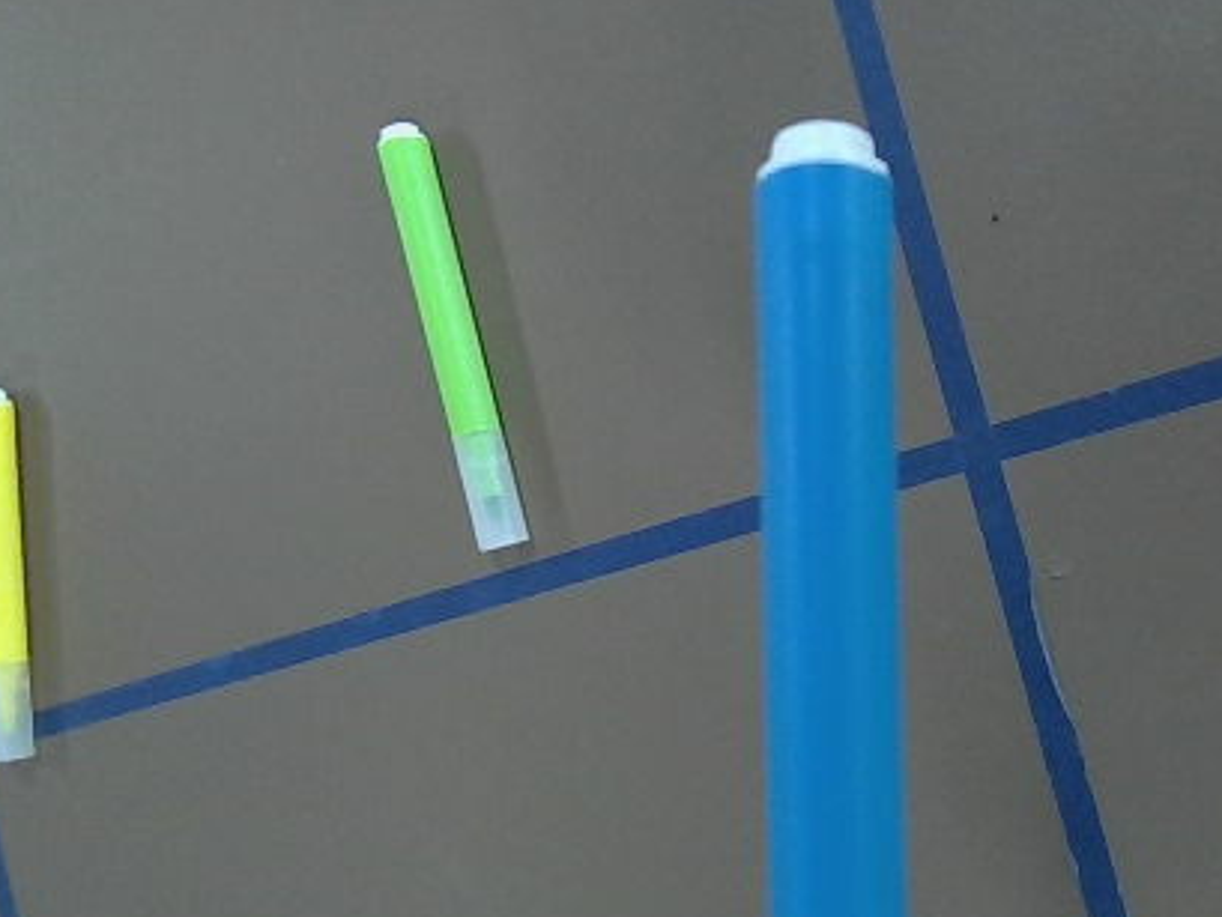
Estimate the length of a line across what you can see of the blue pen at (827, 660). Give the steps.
True size ≈ 1.4 cm
Opposite edges: (768, 662), (897, 659)
Size in pixels = √((897 - 768)² + (662 - 659)²) = 129 px
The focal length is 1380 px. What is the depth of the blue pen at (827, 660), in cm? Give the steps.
Depth = focal length · true size / size in pixels = 1380 · 1.4 / 129 = 15.0 cm
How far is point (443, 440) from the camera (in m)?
0.431
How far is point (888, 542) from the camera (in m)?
0.146
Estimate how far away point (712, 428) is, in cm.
39.8
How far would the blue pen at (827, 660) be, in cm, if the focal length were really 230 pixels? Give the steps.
Depth = focal length · true size / size in pixels = 230 · 1.4 / 129 = 2.5 cm
